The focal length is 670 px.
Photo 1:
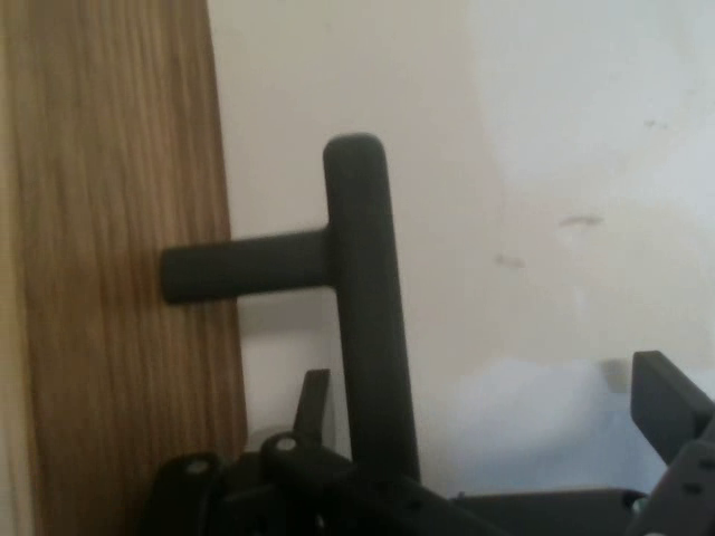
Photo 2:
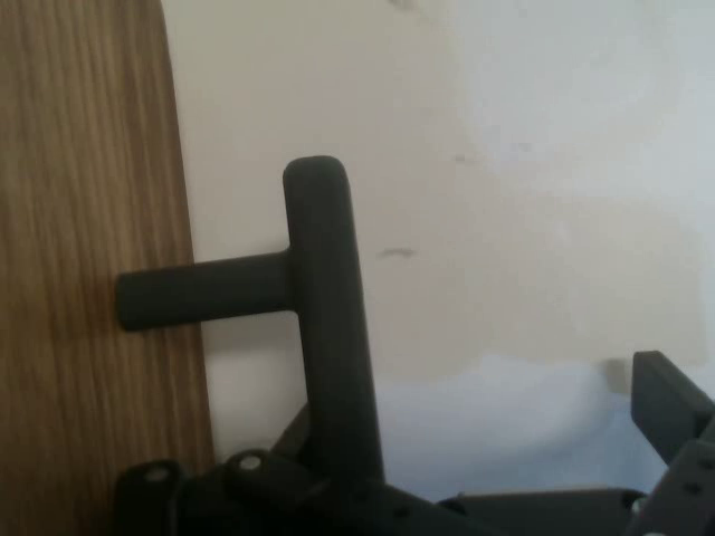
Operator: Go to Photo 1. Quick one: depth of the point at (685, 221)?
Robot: 20.9 centimeters
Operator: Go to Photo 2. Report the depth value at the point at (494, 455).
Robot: 21.4 centimeters
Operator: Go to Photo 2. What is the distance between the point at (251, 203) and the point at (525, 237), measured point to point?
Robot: 9.0 centimeters
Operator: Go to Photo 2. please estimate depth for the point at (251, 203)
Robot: 22.4 centimeters
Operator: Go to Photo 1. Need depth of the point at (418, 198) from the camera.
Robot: 22.2 centimeters
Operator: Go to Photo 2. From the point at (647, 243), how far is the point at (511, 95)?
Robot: 6.3 centimeters
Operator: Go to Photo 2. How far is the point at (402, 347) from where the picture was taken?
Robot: 21.8 centimeters
